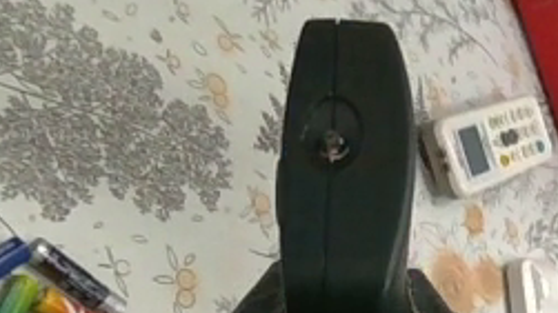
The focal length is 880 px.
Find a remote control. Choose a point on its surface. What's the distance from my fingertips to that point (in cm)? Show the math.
Where the fingertips would meet: pixel (350, 286), depth ≈ 14.9 cm
Remote control: pixel (481, 149), depth ≈ 53.3 cm
Ahead = object depth − fingertip depth = 53.3 − 14.9 = 38.4 cm
Right of the fingertips ≈ 7.6 cm
Down from the fingertips ≈ -3.7 cm
Total distance = √(ahead² + right² + down²) = √(38.4² + 7.6² + (-3.7)²) = 39.3 cm
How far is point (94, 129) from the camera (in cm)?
35.1
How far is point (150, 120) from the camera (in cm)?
37.3
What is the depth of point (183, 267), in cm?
36.9
